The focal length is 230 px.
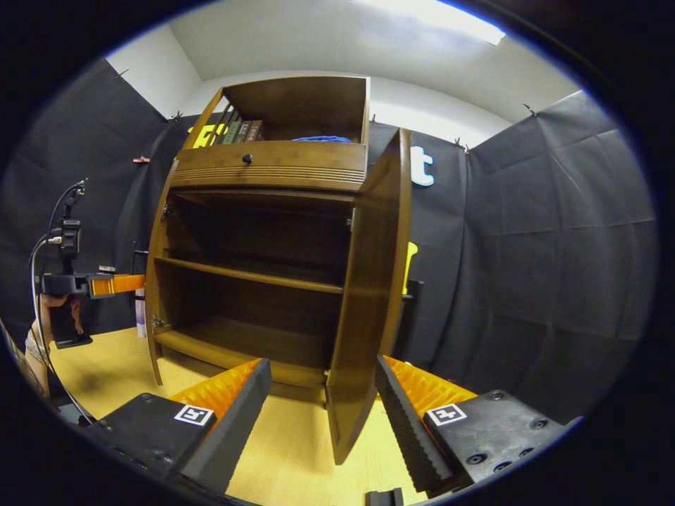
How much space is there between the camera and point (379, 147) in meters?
1.066

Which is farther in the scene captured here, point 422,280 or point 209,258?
point 422,280

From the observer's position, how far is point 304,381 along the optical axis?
535mm

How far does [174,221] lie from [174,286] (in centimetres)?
24.0

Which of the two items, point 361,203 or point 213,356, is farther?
point 213,356

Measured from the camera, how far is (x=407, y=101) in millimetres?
1204

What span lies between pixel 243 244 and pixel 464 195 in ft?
3.622

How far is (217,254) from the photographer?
778 mm

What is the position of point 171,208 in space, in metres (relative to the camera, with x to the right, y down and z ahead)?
(-0.483, -0.154, 0.516)

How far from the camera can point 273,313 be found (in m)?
0.835

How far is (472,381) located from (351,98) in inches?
55.21

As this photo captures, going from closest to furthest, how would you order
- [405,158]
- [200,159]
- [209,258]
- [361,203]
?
[405,158] → [361,203] → [200,159] → [209,258]

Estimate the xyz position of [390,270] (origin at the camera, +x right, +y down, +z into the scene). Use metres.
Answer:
(0.046, 0.017, 0.191)

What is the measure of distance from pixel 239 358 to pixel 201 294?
1.135ft

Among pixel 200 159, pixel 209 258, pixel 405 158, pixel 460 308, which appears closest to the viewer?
pixel 405 158

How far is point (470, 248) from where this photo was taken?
0.959 meters

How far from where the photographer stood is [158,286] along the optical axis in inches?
19.85

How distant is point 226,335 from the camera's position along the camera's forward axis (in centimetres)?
69.4

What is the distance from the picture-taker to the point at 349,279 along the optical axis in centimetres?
43.1

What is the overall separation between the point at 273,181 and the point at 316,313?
58.2 cm

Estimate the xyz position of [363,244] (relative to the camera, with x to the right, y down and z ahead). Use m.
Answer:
(0.039, -0.014, 0.340)

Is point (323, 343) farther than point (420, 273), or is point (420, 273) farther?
point (420, 273)

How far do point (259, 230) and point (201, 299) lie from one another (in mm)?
395
